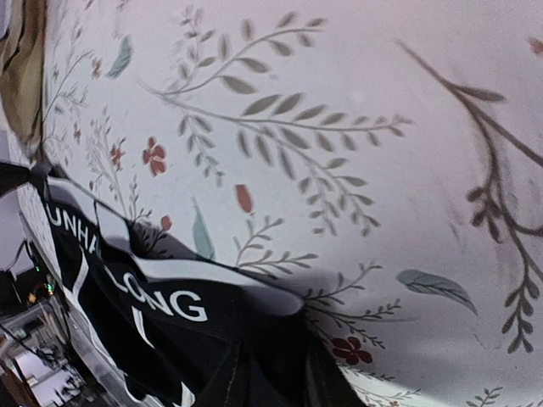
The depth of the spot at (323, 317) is 3.5 inches.
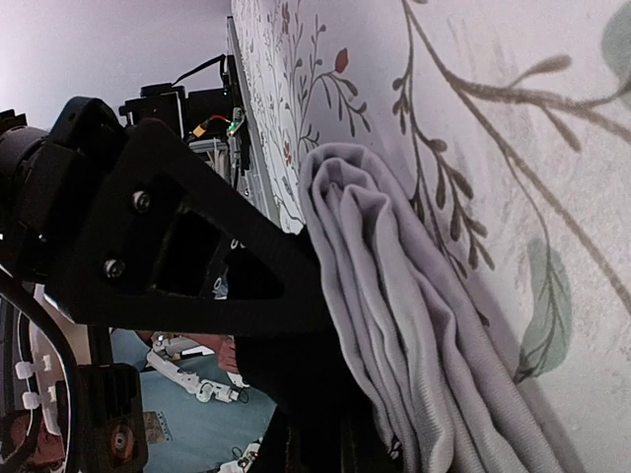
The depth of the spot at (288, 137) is 7.1 inches.
